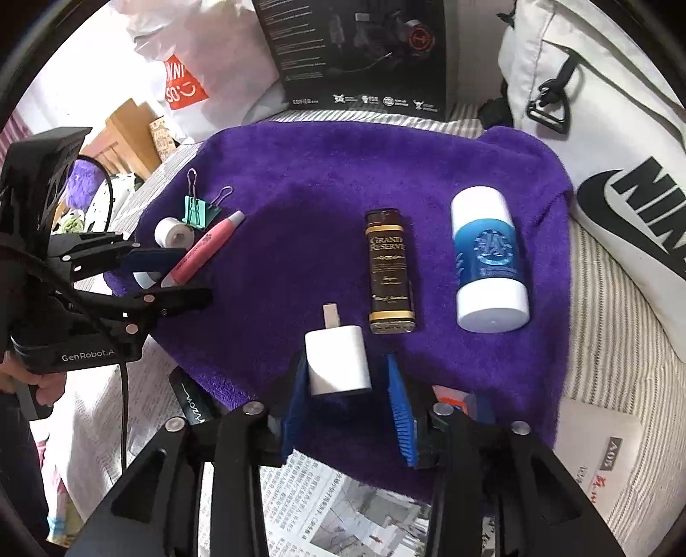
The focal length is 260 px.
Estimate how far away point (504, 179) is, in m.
0.149
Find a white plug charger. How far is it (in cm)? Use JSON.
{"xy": [339, 362], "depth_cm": 10.8}
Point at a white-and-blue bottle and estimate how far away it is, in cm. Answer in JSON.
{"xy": [491, 262], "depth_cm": 10.7}
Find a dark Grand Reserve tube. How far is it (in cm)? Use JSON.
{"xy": [390, 274], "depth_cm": 14.0}
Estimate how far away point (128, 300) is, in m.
0.111
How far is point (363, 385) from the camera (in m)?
0.102
